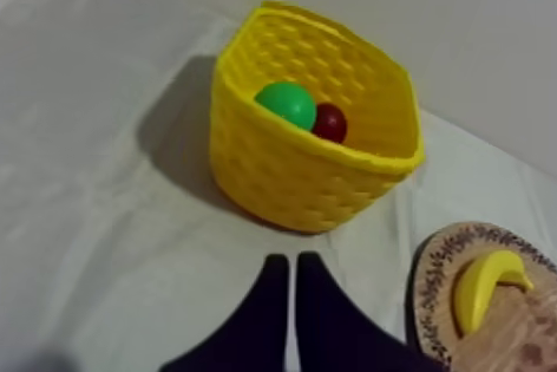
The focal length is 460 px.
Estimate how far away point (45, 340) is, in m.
0.250
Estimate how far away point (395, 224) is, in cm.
47.5
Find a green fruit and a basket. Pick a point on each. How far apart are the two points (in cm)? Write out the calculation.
Green fruit: pixel (283, 96), depth ≈ 41.2 cm
Basket: pixel (302, 180), depth ≈ 35.9 cm
Difference in the image plane ≈ 7.4 cm
Depth difference = 41.2 - 35.9 = 5.3 cm
Distance = sqrt(difference in the image plane^2 + depth difference^2) = sqrt(7.4^2 + 5.3^2) = 9.1 cm
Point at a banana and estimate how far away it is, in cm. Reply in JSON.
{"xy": [495, 267], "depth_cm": 43.6}
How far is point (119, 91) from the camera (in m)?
0.465
